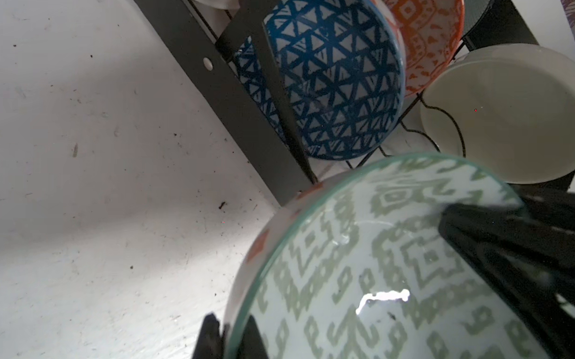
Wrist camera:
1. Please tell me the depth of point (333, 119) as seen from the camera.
0.226 metres from the camera.
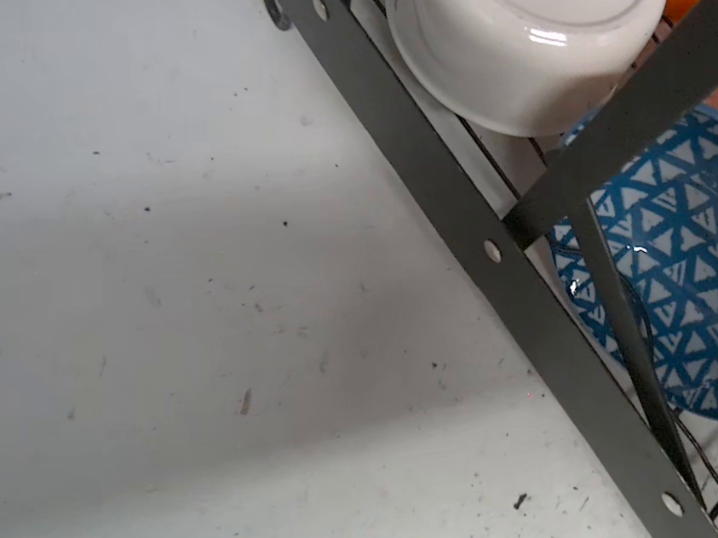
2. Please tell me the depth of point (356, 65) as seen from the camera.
0.202 metres from the camera.
